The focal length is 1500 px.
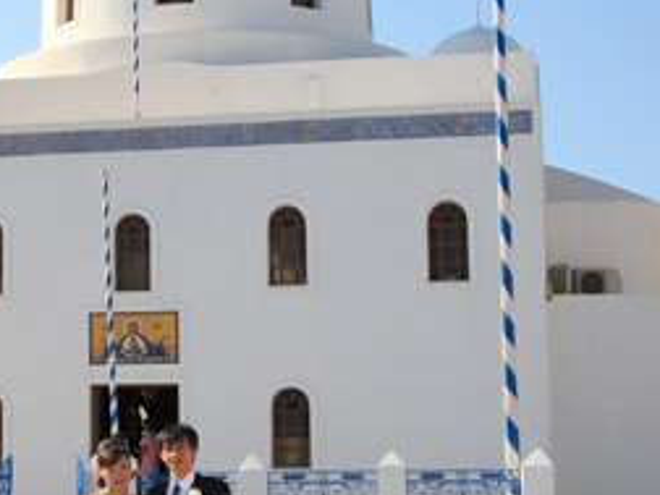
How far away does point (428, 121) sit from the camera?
695 inches

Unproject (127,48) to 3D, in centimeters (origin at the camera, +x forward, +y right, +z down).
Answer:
(2046, -278, -272)

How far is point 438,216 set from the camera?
1767 centimetres

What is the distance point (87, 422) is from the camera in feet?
57.7

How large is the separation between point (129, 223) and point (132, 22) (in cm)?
370

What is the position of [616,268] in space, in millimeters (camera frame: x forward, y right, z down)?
(21020, 3980, 289)

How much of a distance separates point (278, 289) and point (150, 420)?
7.53ft

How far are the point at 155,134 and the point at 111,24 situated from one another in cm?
338

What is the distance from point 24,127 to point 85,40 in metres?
3.01

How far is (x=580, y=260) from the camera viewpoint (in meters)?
21.0

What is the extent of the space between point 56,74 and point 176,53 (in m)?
1.76

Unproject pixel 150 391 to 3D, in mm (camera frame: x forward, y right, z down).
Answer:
(18109, -2170, 1739)

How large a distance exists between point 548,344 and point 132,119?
5.70m

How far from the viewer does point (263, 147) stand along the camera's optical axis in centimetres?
1788

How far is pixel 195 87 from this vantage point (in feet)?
64.4

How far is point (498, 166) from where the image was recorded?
1591cm

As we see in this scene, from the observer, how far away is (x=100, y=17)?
20.9 metres

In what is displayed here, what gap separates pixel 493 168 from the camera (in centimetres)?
1753
